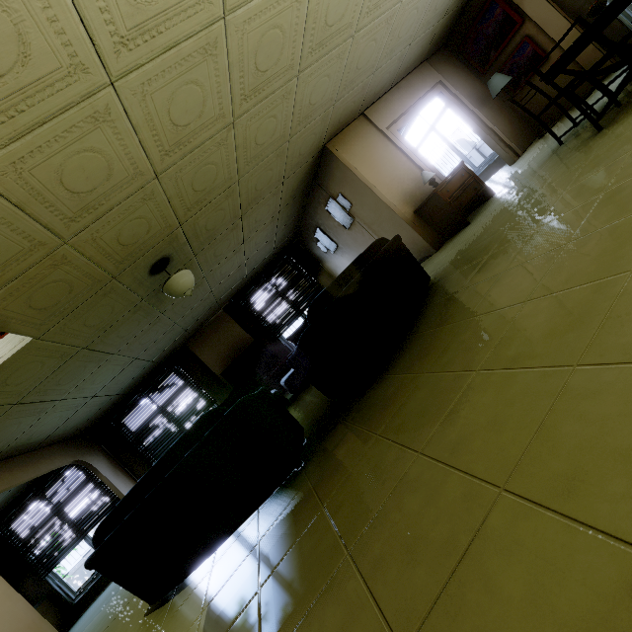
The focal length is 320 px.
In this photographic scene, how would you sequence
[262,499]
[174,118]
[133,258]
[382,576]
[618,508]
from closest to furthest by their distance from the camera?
[618,508] < [382,576] < [262,499] < [174,118] < [133,258]

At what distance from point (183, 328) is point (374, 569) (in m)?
7.00

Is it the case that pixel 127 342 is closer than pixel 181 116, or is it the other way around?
pixel 181 116

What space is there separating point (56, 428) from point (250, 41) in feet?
22.3

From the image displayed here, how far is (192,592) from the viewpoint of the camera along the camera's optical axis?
94.4 inches

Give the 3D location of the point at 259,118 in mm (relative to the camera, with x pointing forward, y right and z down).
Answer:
(3627, -652, -2261)

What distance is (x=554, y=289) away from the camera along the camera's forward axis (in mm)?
1565

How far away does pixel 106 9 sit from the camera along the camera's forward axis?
1773mm

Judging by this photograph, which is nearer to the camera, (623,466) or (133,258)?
(623,466)

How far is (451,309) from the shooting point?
2592mm

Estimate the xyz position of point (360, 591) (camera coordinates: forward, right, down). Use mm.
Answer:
(1086, 154, 945)

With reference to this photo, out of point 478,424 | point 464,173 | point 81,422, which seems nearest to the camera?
point 478,424

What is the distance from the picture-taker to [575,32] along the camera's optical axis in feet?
17.3

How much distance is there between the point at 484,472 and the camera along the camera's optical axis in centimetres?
105

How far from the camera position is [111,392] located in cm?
668

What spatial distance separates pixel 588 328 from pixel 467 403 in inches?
21.2

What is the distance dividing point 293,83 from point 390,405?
12.1 feet

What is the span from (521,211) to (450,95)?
4862 millimetres

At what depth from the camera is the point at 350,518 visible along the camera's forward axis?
1.47 m

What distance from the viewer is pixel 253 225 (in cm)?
593

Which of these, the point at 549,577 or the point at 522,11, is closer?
the point at 549,577

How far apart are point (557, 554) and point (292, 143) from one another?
5.15 metres

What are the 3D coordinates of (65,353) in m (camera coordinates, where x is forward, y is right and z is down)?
(4.12, -3.26, 0.48)
